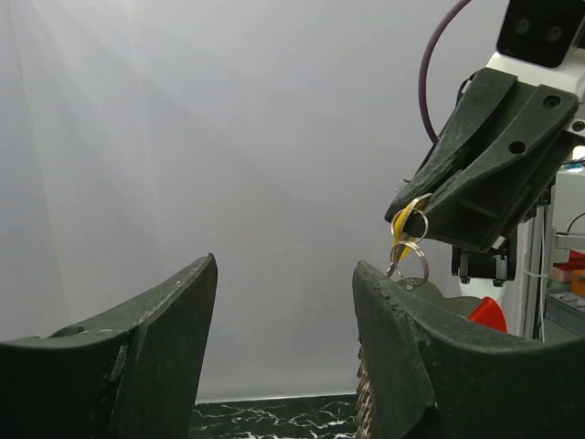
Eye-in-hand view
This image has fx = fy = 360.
Identify the one closer to the camera: pixel (153, 252) or pixel (520, 30).
pixel (520, 30)

Identify the one closer to the camera: pixel (378, 153) or pixel (509, 339).
pixel (509, 339)

Identify the one closer to the camera: pixel (418, 348) or pixel (403, 90).
pixel (418, 348)

Camera distance of pixel (296, 286) (cm)? Digits only.
78.2

How far is pixel (153, 252) away from pixel (509, 339) (cm)? Digits only.
78.0

Pixel (403, 90) from pixel (418, 348), distance (cm)? Digits only.
71.0

So how far is pixel (520, 30) from pixel (296, 286) (cm)? Digits only.
63.2

